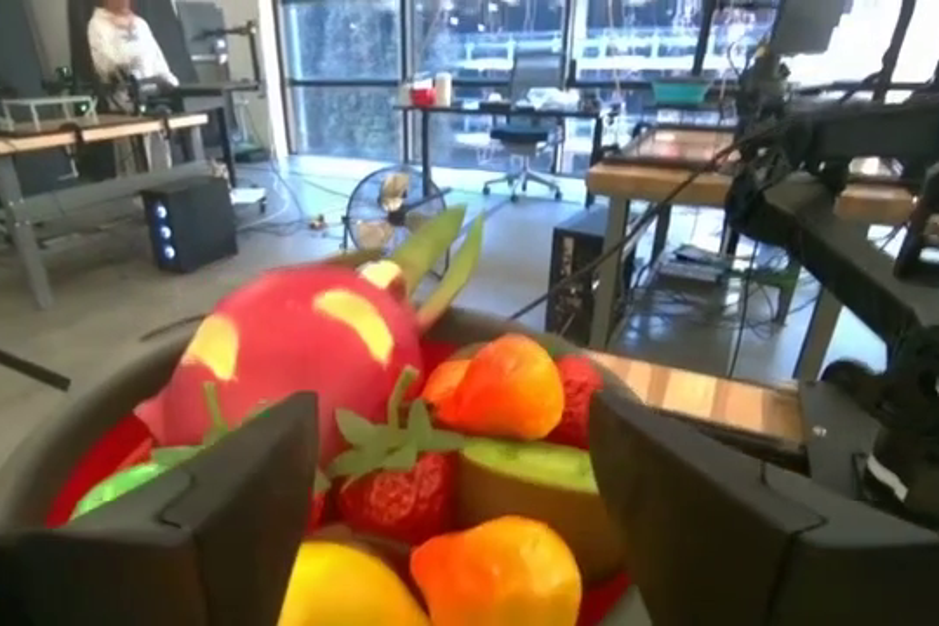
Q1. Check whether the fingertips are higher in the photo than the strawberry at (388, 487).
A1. Yes.

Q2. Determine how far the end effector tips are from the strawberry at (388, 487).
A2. From the fingertips, the distance to the strawberry at (388, 487) comes to 3.8 cm.

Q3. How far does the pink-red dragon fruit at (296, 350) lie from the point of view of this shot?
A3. The pink-red dragon fruit at (296, 350) appears at a camera distance of 16.1 cm.

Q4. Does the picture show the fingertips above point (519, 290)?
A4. No.

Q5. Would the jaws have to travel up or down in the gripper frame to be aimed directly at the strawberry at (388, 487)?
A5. To aim directly at the strawberry at (388, 487), the end effector must shift, in its own frame, down.

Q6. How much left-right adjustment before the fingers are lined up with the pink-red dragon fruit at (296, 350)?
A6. The lateral shift required before the jaws line up with the pink-red dragon fruit at (296, 350) is 4.3 cm to the left.

